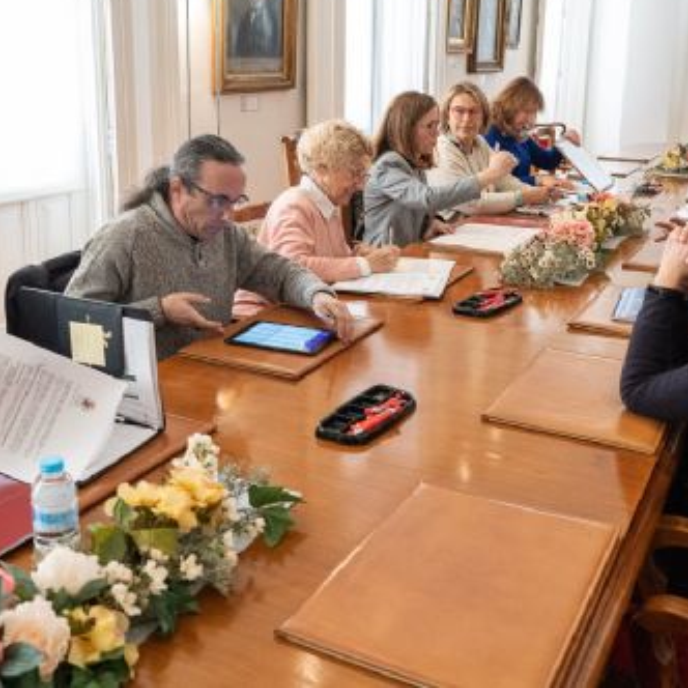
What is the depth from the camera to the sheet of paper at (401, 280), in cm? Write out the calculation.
Edges: (333, 285), (446, 288)
True size across the line of sight ≈ 35.8 cm
Apparent size = √((446 - 333)² + (288 - 285)²) = 113 px
Focal length ≈ 860 px
Depth = focal length · true size / apparent size = 860 · 35.8 / 113 = 272.5 cm
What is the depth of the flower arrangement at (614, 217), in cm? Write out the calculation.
Edges: (580, 212), (649, 212)
True size across the line of sight ≈ 26.6 cm
Apparent size = 649 - 580 = 69 px
Depth = focal length · true size / apparent size = 860 · 26.6 / 69 = 331.5 cm
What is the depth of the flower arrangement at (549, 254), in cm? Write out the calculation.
Edges: (503, 283), (586, 217)
True size across the line of sight ≈ 34.5 cm
Apparent size = √((586 - 503)² + (283 - 217)²) = 106 px
Depth = focal length · true size / apparent size = 860 · 34.5 / 106 = 279.9 cm
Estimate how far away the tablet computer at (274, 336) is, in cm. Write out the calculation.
Edges: (236, 332), (329, 344)
True size across the line of sight ≈ 23.4 cm
Apparent size = √((329 - 236)² + (344 - 332)²) = 94 px
Depth = focal length · true size / apparent size = 860 · 23.4 / 94 = 214.1 cm
